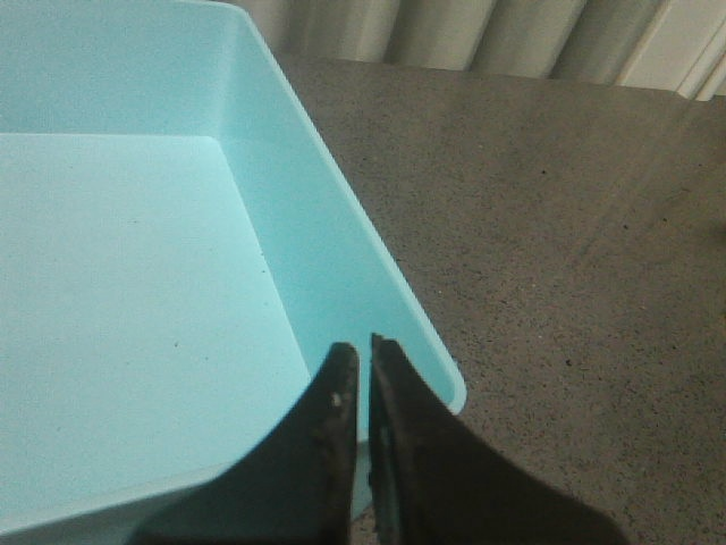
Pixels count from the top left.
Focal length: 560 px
(1) Depth check: which is nearer the camera, the spot at (x=100, y=224) or the spot at (x=554, y=178)?
a. the spot at (x=554, y=178)
b. the spot at (x=100, y=224)
Solution: b. the spot at (x=100, y=224)
(2) Depth check: which is nearer the camera, the spot at (x=171, y=291) or the spot at (x=580, y=513)?
a. the spot at (x=580, y=513)
b. the spot at (x=171, y=291)
Solution: a. the spot at (x=580, y=513)
(3) Depth check: which is nearer the camera, the spot at (x=337, y=476) or the spot at (x=65, y=204)?
a. the spot at (x=337, y=476)
b. the spot at (x=65, y=204)
Solution: a. the spot at (x=337, y=476)
(4) What's the length of the vector from the spot at (x=572, y=492) to the spot at (x=337, y=476)?
a. 27.1cm
b. 48.7cm
Solution: a. 27.1cm
(5) Estimate the distance from the camera to the spot at (x=572, y=492).
a. 59.9cm
b. 29.1cm
c. 123.0cm
Solution: b. 29.1cm
(6) How far does the spot at (x=100, y=224) sit from the spot at (x=554, y=178)?
a. 24.5cm
b. 39.7cm
c. 64.2cm
Solution: b. 39.7cm
(7) So how far is the spot at (x=171, y=291) from the spot at (x=65, y=204)?
a. 0.9cm
b. 8.8cm
c. 1.9cm
d. 4.1cm
Solution: b. 8.8cm
